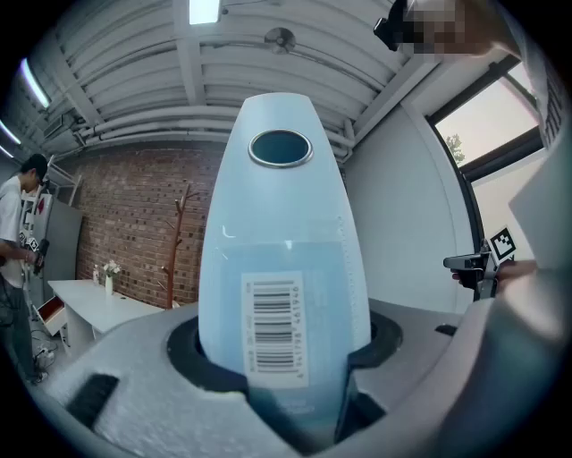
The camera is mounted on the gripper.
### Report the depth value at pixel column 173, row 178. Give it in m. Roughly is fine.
1.13m

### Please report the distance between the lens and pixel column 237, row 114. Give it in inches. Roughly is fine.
39in

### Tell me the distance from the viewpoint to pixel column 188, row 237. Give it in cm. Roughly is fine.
108cm

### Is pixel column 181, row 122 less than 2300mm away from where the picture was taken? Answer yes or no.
Yes

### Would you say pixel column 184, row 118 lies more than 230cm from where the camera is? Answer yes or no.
No

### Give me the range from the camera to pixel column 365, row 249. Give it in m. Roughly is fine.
1.25m

